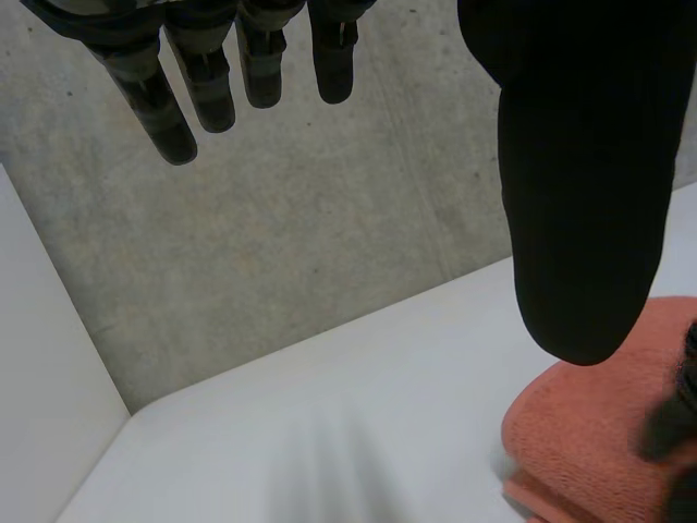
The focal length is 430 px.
1. i need the depth for the spot at pixel (x=203, y=263)
1: 667 mm 2: 1377 mm
1: 667 mm
2. Could you figure out which of the spot at pixel (x=151, y=481) and the spot at pixel (x=40, y=140) is farther away?
1: the spot at pixel (x=40, y=140) 2: the spot at pixel (x=151, y=481)
1: the spot at pixel (x=40, y=140)
3. what is distance between the spot at pixel (x=284, y=362) and the spot at pixel (x=167, y=223)
1: 568 mm 2: 277 mm 3: 66 mm 4: 135 mm
2: 277 mm
4. Could you estimate how far the spot at pixel (x=130, y=424) is from the camera?
1: 2264 mm 2: 330 mm 3: 1191 mm 4: 627 mm
4: 627 mm
